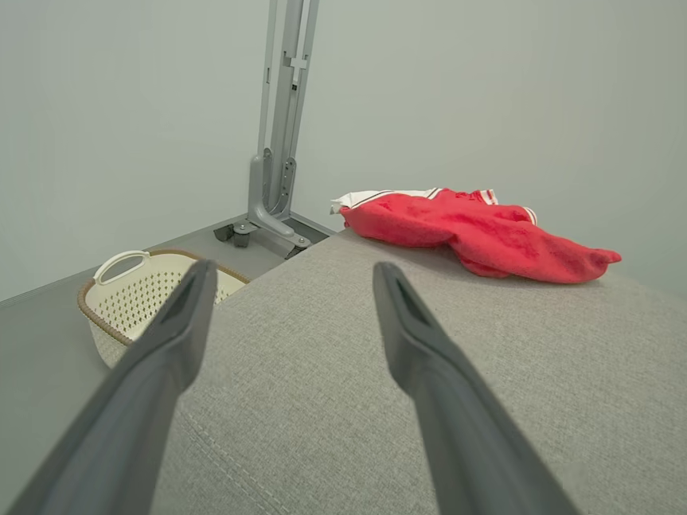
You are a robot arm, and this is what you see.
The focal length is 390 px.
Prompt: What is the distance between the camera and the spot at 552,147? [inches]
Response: The depth is 30.7 inches.

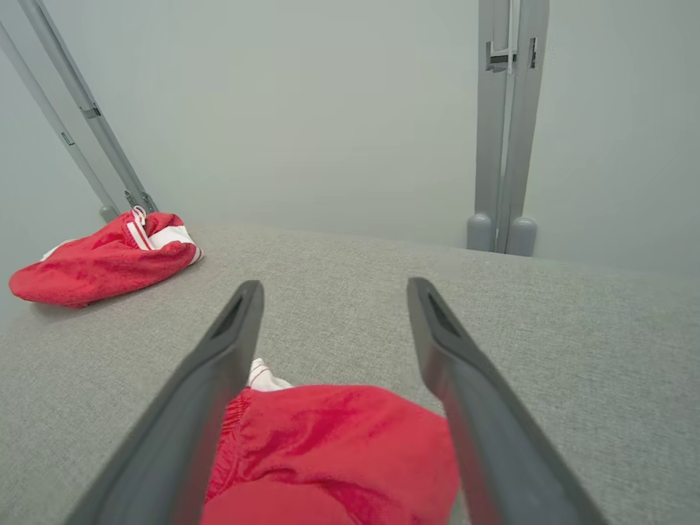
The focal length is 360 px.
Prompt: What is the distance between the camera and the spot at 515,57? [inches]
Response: The depth is 18.9 inches.

